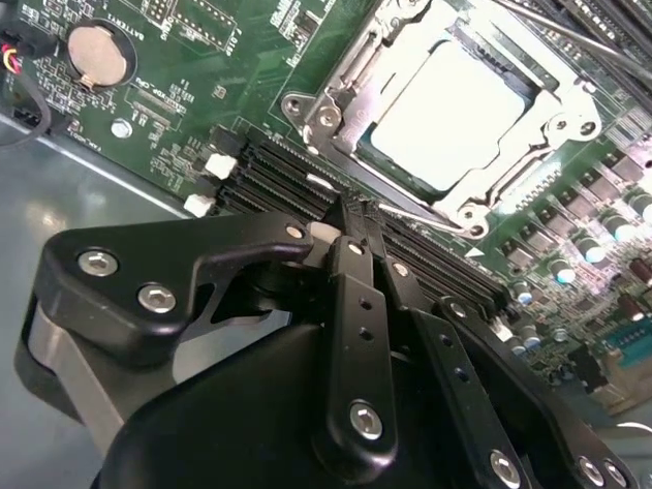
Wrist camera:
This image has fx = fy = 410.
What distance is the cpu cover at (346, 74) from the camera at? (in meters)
0.139 m, roughly.
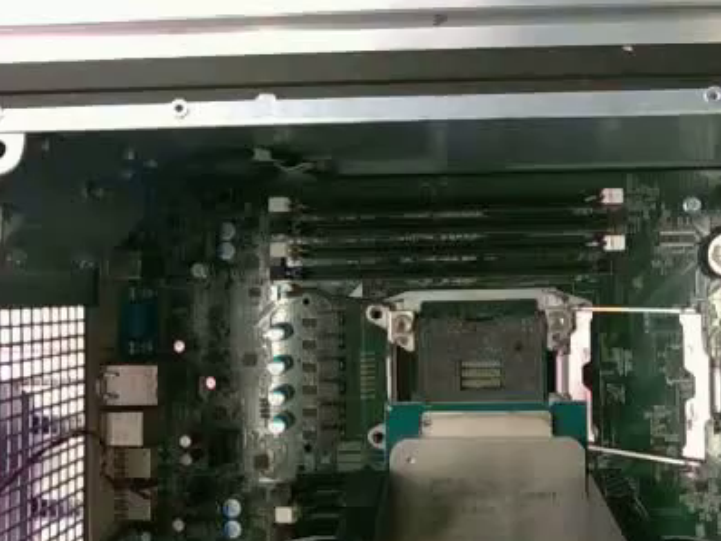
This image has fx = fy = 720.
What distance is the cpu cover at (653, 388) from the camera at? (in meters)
0.315 m, roughly.
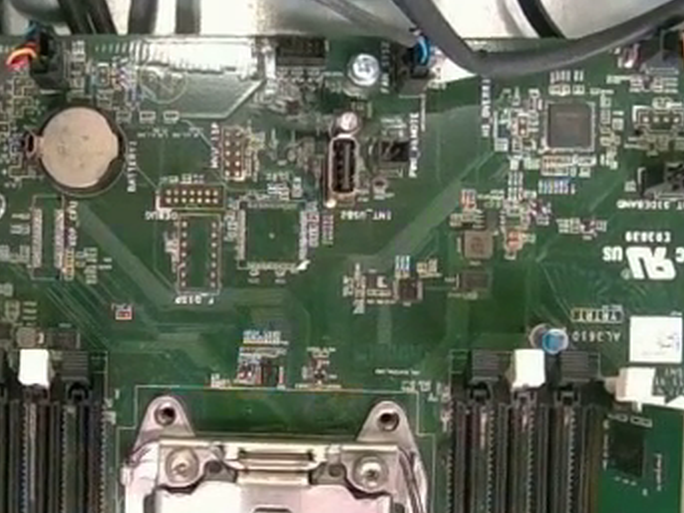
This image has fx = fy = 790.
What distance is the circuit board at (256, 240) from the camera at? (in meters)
0.200 m, roughly.
